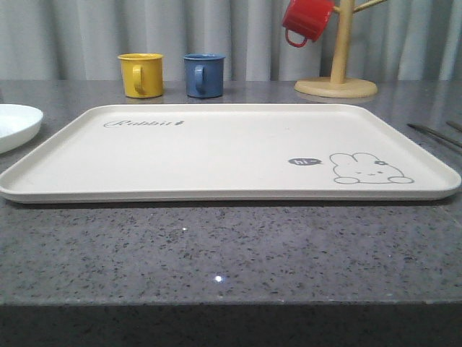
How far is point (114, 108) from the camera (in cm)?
50.4
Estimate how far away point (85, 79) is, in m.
0.835
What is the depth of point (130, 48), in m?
0.819
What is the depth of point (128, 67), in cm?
59.3
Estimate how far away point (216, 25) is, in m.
0.729
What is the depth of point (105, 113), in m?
0.498
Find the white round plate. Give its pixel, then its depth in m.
(19, 123), 0.472 m
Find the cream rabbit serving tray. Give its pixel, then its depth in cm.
(393, 163), 34.7 cm
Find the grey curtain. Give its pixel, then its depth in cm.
(41, 40), 74.9 cm
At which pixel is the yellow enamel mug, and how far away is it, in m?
(143, 73), 0.591 m
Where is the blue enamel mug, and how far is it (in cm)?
(205, 74), 59.7 cm
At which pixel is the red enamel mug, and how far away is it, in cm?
(307, 19), 61.0 cm
